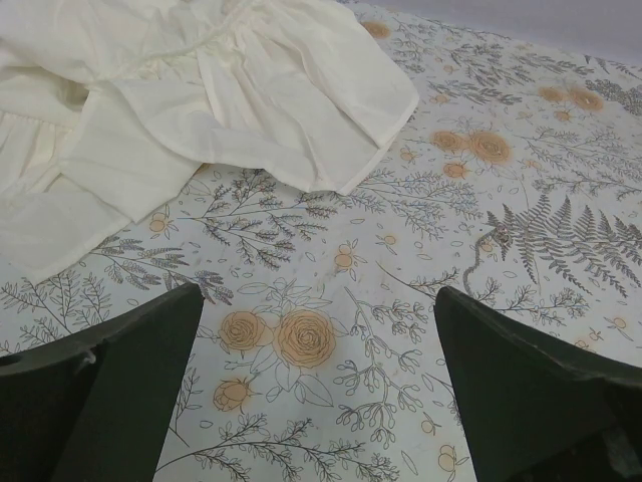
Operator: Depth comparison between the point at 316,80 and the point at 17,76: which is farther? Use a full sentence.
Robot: Between the point at 316,80 and the point at 17,76, the more distant from the lens is the point at 316,80.
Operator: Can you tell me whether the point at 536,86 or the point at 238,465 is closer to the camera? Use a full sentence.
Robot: When the point at 536,86 and the point at 238,465 are compared by distance to the camera, the closer is the point at 238,465.
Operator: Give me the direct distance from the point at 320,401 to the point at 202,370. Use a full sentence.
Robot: The segment joining the point at 320,401 and the point at 202,370 has a length of 2.9 inches.
